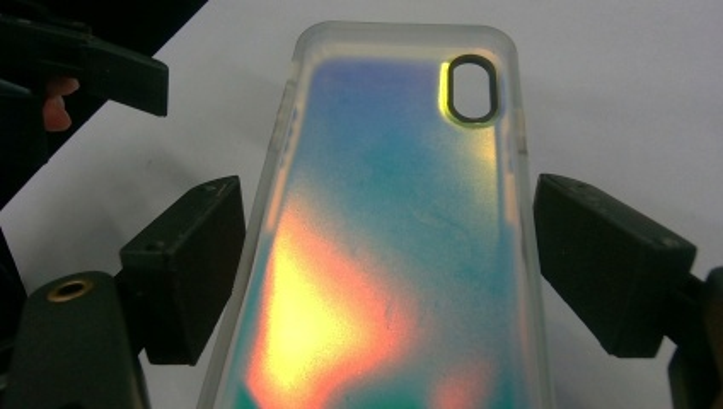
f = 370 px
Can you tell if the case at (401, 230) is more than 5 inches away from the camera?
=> no
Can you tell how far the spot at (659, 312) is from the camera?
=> 0.070 metres
